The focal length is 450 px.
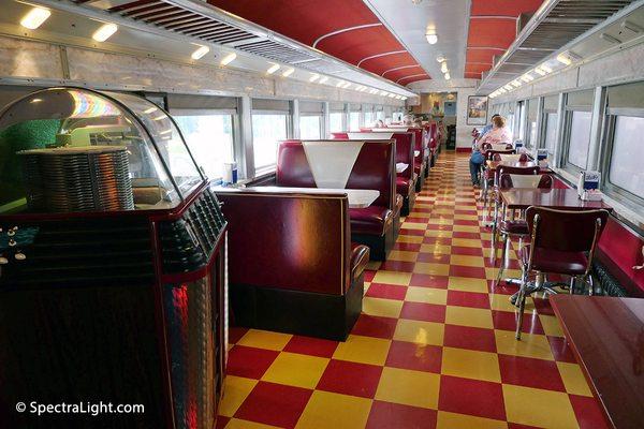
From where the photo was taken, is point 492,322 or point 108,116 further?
point 492,322

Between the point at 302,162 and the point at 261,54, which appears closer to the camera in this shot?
the point at 261,54

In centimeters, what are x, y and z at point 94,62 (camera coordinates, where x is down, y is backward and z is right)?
(-98, -288, -147)

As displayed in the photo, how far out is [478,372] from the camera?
2.87m

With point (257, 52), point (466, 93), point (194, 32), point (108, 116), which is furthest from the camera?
point (466, 93)

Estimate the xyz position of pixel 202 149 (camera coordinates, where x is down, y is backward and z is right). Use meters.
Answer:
(-0.70, -4.79, -1.29)

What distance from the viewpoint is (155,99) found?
3.58m

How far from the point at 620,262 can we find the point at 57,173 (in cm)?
394

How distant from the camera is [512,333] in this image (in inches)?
134

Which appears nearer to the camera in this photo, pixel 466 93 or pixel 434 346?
pixel 434 346

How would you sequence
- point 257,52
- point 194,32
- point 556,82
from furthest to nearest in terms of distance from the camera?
point 556,82, point 257,52, point 194,32

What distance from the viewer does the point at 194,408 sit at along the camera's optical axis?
74.8 inches

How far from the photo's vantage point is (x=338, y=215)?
3111 mm

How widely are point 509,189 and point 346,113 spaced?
6318 mm

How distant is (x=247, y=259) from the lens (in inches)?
134

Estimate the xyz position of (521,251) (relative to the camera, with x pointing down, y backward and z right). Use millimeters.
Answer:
(313, -3771, 1683)

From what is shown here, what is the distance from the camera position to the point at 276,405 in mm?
2580

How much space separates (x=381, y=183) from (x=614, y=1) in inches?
106

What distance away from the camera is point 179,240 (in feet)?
5.71

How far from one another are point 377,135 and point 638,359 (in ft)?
21.2

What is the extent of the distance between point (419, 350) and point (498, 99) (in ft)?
48.6

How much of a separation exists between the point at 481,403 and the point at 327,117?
271 inches

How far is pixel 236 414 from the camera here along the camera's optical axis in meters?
2.51
